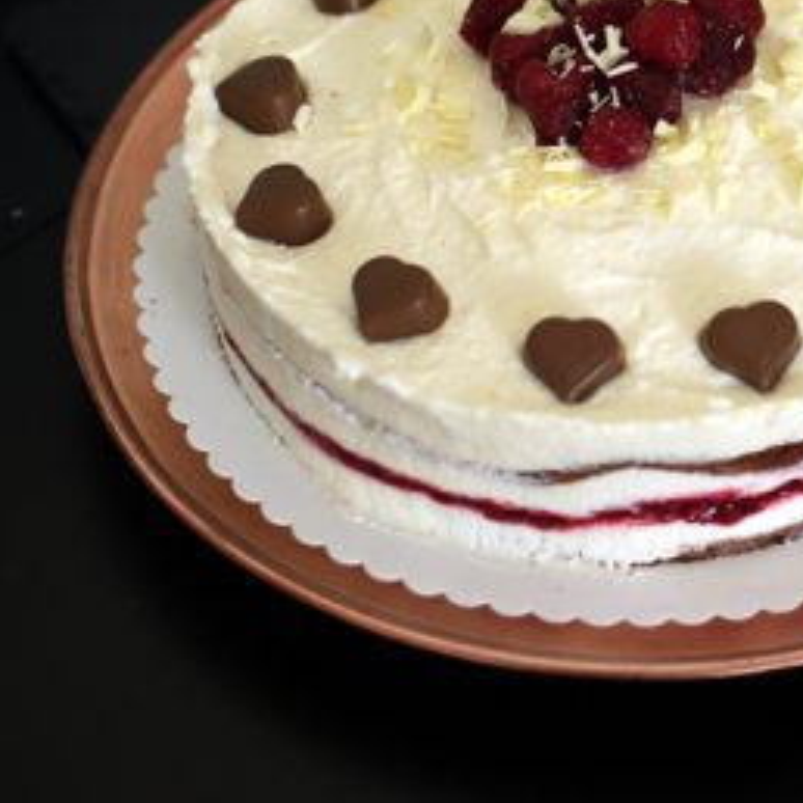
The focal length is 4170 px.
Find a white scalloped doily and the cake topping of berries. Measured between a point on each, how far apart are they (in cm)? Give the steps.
White scalloped doily: at (676, 583), depth ≈ 112.5 cm
Cake topping of berries: at (614, 48), depth ≈ 115.6 cm
Offset in the image plane ≈ 14.6 cm
Depth offset = 115.6 − 112.5 = 3.1 cm
Distance = √(offset in the image plane² + depth offset²) = √(14.6² + 3.1²) = 14.9 cm
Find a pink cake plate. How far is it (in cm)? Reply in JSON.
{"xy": [720, 642], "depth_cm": 110.6}
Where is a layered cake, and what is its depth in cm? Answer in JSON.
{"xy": [633, 194], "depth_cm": 115.6}
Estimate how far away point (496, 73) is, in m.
1.171
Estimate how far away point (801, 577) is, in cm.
112.9
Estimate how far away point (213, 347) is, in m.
1.174
